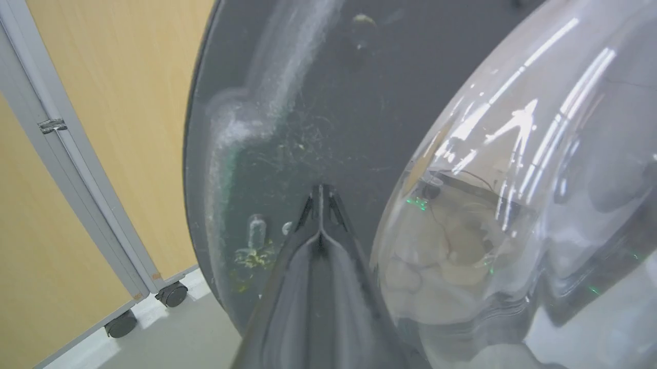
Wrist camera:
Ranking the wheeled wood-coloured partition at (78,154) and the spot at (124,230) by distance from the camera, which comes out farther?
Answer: The spot at (124,230).
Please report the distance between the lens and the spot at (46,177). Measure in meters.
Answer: 0.426m.
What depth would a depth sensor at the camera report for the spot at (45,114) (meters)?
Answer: 0.400m.
